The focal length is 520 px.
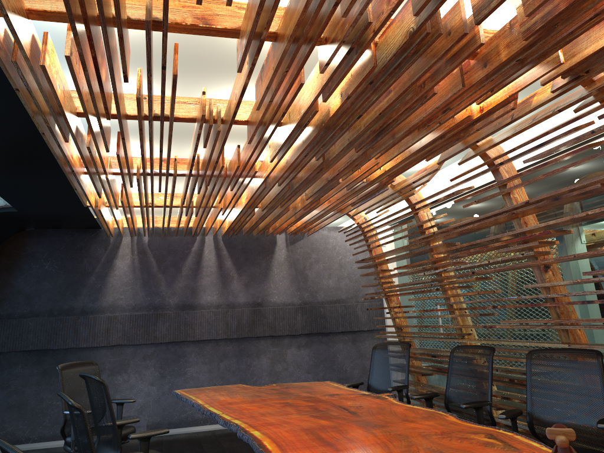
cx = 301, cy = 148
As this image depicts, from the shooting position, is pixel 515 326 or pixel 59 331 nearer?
pixel 515 326

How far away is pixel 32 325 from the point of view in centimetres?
762

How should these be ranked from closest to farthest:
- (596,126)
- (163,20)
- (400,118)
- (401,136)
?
(163,20)
(400,118)
(401,136)
(596,126)

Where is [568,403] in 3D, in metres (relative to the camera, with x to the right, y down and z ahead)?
(1.95, 1.86, 3.78)

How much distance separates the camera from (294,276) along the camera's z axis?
887cm

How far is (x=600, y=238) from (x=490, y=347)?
1560 mm

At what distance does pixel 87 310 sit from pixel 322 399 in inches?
182

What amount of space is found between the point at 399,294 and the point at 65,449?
4071 millimetres

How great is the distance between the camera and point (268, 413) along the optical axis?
426 centimetres

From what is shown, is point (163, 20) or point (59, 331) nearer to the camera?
point (163, 20)

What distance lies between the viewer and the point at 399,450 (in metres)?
2.90

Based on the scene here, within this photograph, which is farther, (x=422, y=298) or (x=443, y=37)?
(x=422, y=298)

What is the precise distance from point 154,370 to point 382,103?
20.5 feet

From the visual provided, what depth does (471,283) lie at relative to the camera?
7081 mm

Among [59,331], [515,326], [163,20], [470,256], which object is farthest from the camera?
[59,331]

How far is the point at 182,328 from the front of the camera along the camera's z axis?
8.14 metres

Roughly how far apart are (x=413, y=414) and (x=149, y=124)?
2.92 meters

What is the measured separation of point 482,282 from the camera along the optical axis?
22.5ft

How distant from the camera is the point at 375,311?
29.6ft

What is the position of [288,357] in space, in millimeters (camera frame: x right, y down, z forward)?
(-217, 3398, 8441)

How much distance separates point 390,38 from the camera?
2.92 m

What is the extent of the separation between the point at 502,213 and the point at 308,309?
497 cm

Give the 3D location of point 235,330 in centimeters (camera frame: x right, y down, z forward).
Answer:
(-107, 292, 834)
